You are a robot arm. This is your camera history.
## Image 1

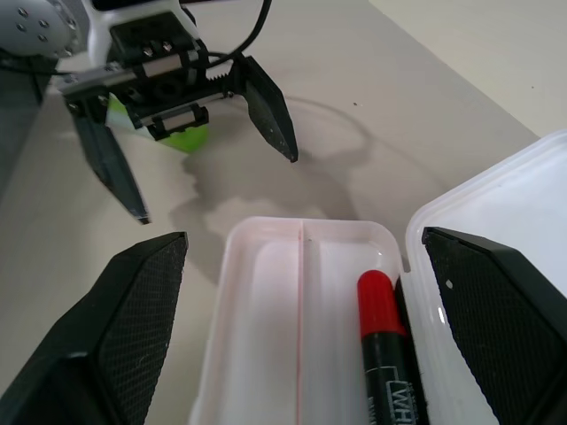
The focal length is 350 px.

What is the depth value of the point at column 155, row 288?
approximately 3.1 inches
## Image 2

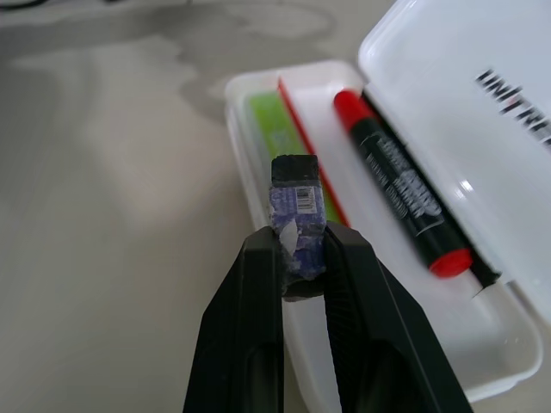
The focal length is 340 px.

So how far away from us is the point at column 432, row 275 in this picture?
approximately 6.2 inches
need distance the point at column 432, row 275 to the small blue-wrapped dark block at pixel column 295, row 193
approximately 3.8 inches
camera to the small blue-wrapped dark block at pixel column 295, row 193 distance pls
approximately 4.0 inches
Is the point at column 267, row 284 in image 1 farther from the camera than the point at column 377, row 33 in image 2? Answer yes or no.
no
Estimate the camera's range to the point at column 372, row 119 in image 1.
approximately 10.8 inches
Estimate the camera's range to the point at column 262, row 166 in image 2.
approximately 7.6 inches
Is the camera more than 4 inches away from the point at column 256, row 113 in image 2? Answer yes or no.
yes
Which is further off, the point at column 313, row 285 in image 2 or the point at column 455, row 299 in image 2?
the point at column 455, row 299 in image 2
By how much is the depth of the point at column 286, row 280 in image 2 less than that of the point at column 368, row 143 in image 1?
6.6 inches
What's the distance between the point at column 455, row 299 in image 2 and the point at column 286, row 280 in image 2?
approximately 4.1 inches
